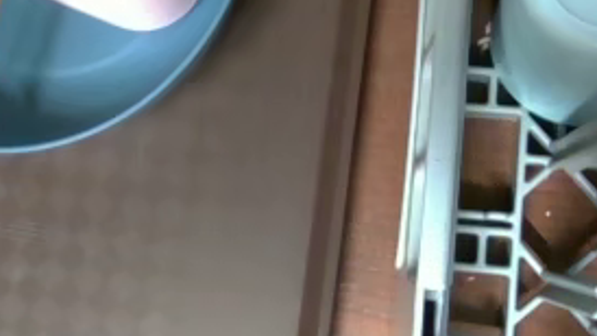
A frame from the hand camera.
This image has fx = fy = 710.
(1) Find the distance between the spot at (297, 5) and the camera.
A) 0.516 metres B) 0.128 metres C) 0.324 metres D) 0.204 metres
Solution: C)
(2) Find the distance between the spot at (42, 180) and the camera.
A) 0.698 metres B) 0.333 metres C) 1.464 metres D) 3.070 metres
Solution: B)
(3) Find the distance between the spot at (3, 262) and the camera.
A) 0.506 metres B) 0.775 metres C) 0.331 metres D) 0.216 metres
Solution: C)
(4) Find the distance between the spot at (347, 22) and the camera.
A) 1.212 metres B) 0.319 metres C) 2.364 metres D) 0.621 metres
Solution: B)
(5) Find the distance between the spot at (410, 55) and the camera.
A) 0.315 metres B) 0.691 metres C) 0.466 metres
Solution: A)
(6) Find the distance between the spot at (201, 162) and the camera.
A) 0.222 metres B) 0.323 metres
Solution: B)
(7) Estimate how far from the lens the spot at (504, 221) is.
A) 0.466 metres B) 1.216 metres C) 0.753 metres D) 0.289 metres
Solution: D)
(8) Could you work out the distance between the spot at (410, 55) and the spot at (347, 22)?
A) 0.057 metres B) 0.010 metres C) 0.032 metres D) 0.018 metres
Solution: C)
